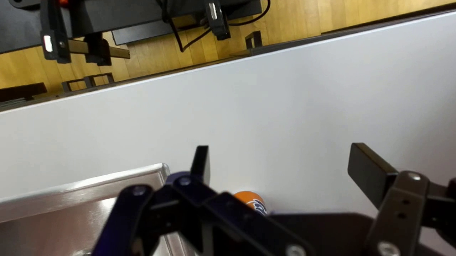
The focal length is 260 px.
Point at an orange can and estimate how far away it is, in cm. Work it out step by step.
Location: (250, 198)
Opposite edges: (240, 191), (266, 209)
Size in pixels = sqrt((266 - 240)^2 + (209 - 191)^2) = 32 px
Real size: about 4.1 cm
Distance from the camera = focal length * real size / size in pixels = 260 * 4.1 / 32 = 33.3 cm
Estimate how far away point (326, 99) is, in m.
0.338
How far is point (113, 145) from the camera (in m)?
0.344
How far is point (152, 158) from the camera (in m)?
0.350
